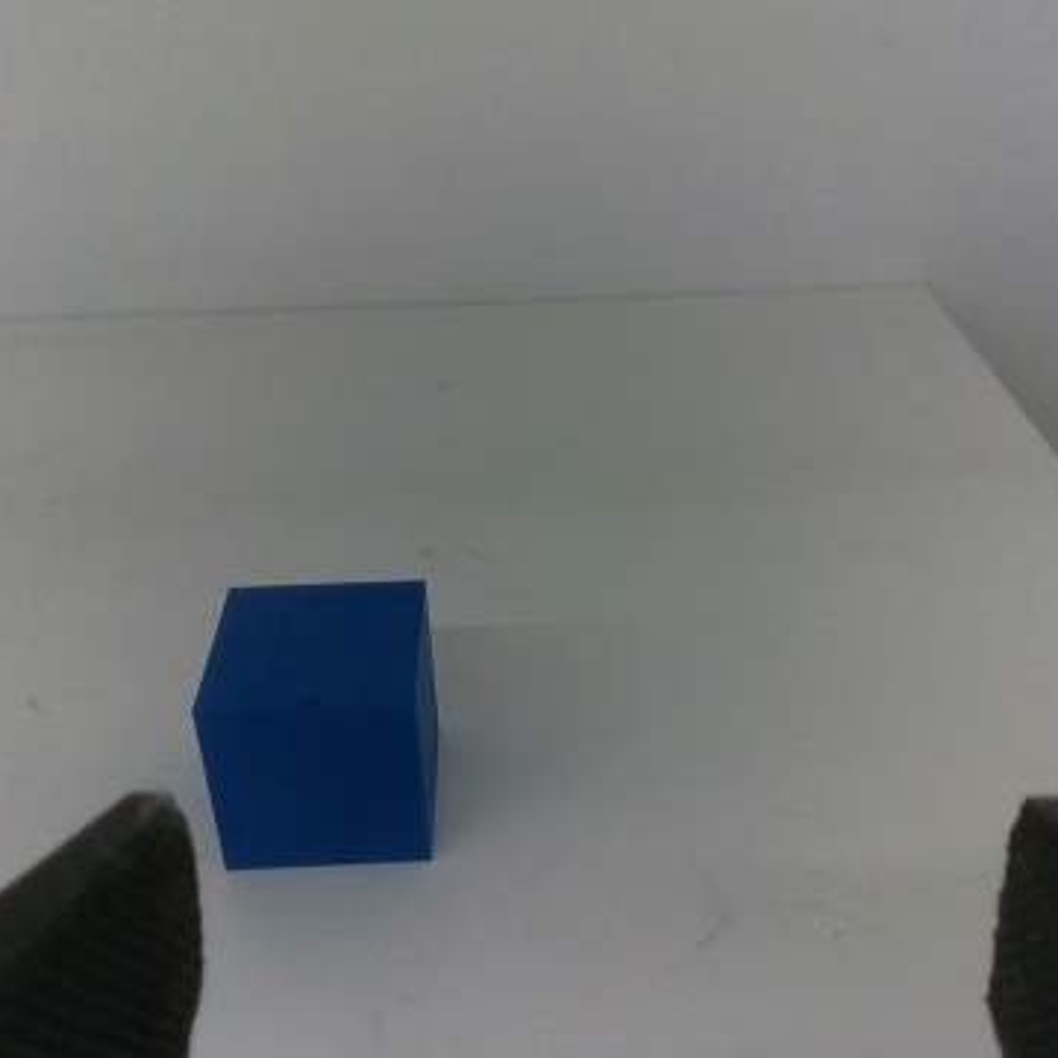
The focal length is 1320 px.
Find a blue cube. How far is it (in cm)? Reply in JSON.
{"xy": [318, 724], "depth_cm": 29.8}
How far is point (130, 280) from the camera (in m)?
0.62
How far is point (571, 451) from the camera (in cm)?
50.2
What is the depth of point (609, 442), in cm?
50.9
